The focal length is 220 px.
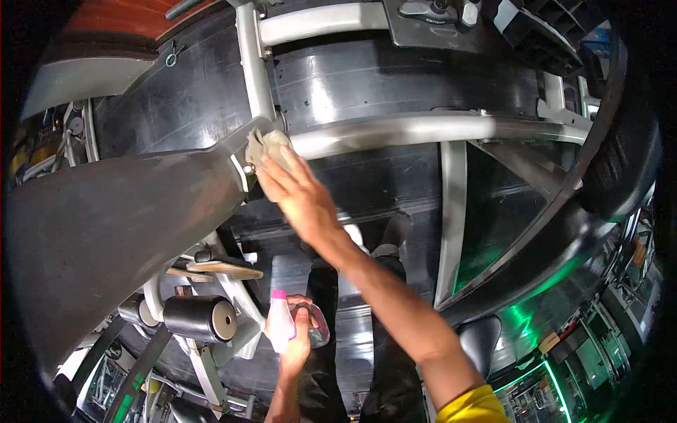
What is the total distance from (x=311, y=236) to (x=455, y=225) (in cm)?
64.9

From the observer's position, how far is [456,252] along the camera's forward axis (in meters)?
0.793

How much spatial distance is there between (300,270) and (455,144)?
83.5 centimetres

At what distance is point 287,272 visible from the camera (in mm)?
982

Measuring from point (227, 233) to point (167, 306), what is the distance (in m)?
0.442

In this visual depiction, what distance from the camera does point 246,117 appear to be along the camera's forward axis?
0.652 meters

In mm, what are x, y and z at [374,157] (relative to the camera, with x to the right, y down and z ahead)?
(123, -202, 711)

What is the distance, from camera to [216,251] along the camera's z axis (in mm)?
787

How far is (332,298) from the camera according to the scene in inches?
27.86

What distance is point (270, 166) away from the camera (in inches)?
12.67

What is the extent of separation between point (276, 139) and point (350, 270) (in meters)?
0.230

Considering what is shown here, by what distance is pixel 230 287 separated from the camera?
901 millimetres

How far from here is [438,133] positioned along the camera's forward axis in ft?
1.091

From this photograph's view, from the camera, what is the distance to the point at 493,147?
14.52 inches

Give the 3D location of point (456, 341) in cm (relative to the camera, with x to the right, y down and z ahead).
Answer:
(16.3, 17.1, 22.8)

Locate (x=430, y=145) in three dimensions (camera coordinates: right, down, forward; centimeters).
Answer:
(32.7, -25.1, 68.7)

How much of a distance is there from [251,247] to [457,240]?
861mm
